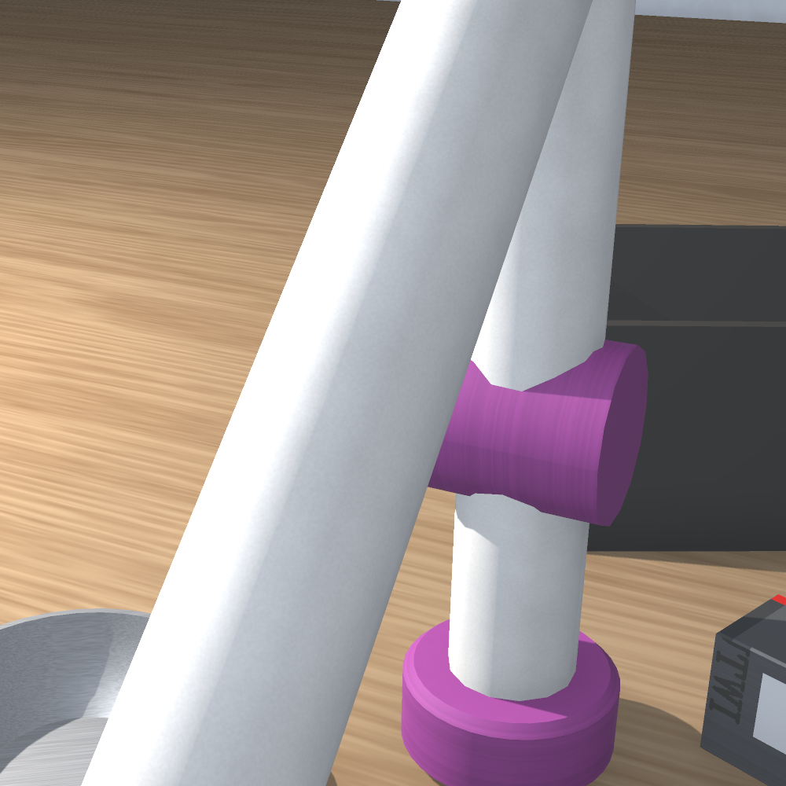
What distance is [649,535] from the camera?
0.61 metres

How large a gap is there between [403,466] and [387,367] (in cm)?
2.2

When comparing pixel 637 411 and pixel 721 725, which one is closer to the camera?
pixel 637 411

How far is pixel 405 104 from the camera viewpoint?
0.29 meters

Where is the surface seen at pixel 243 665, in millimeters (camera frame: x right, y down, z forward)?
(-30, 54, 243)

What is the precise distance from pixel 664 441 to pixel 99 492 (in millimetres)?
302

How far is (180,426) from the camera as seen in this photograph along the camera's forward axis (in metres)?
0.75

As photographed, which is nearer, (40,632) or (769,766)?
(769,766)

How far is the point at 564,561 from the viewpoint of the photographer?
0.42 m

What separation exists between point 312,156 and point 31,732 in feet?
3.89

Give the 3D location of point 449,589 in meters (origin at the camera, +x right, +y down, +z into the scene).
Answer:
(0.027, 0.093, 0.577)

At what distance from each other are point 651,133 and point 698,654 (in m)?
1.38

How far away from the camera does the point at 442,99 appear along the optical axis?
29.0cm

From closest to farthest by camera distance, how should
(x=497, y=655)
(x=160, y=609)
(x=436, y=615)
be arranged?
(x=160, y=609) < (x=497, y=655) < (x=436, y=615)

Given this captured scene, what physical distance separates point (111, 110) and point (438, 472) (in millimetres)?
1603

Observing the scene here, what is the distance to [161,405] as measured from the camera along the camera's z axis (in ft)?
2.56

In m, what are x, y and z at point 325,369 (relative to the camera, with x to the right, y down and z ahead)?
(-0.015, -0.005, 0.266)

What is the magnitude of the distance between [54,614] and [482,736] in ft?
0.58

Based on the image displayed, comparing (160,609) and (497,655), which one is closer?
(160,609)

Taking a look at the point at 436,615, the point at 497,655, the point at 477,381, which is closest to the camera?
the point at 477,381

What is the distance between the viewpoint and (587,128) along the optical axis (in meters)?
0.37

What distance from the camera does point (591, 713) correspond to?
17.17 inches

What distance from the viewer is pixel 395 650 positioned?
529mm
